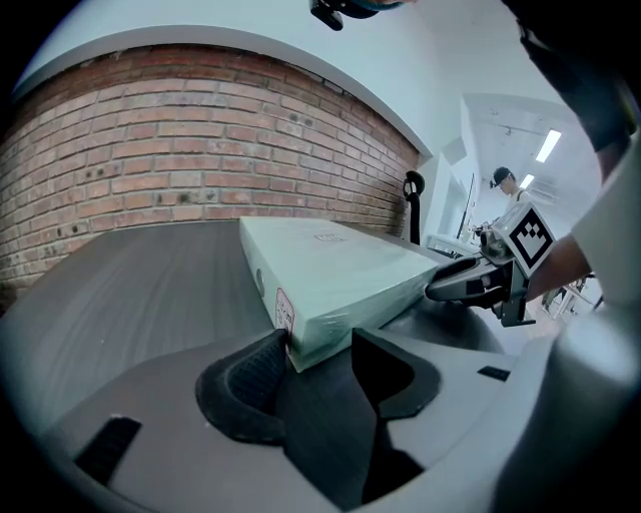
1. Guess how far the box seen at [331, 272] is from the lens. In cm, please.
It's about 13.6 centimetres away.
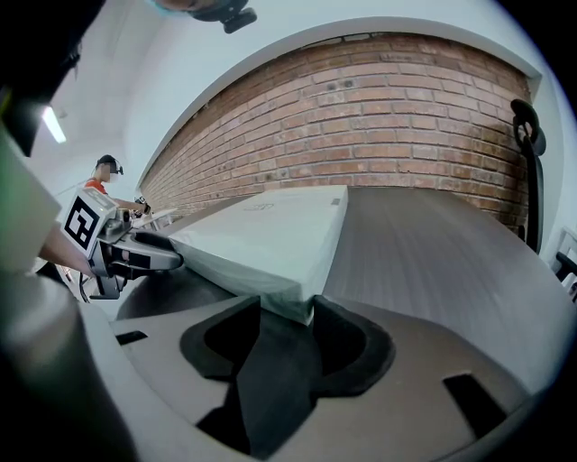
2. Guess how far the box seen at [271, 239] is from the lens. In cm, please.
It's about 12.2 centimetres away.
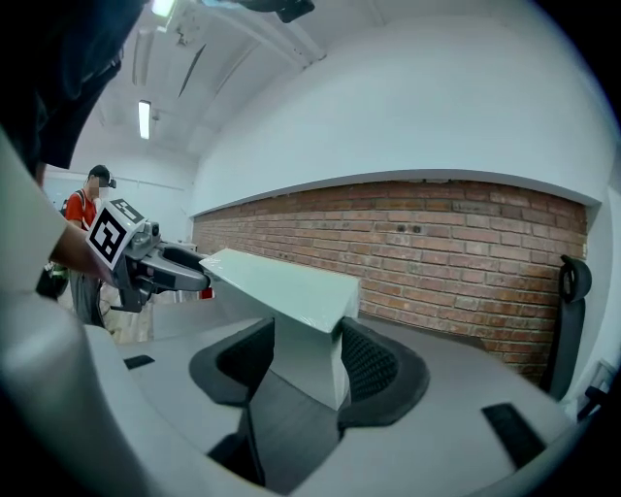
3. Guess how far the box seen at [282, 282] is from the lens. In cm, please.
It's about 11.5 centimetres away.
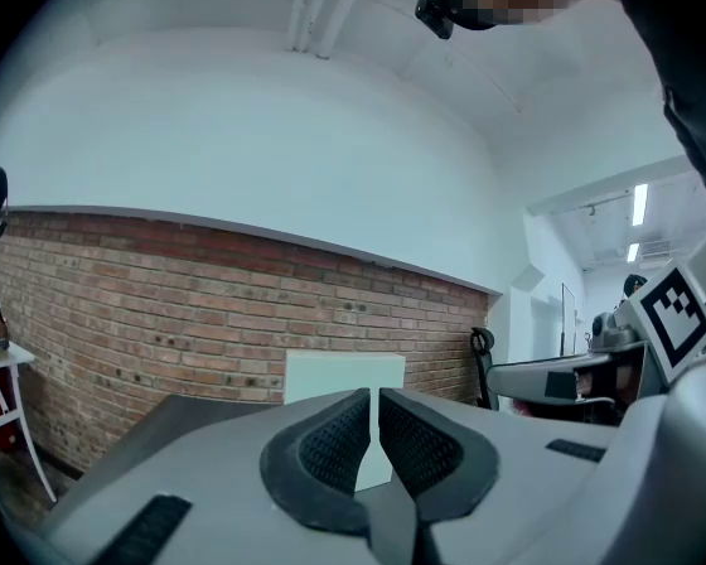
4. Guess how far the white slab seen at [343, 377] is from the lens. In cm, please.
It's about 33.1 centimetres away.
